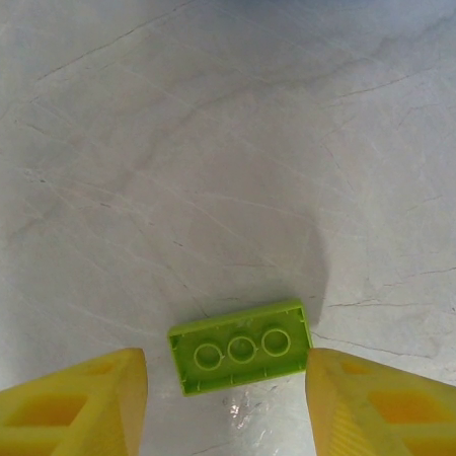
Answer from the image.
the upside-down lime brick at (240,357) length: 2.5 inches.
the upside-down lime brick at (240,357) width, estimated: 1.3 inches.
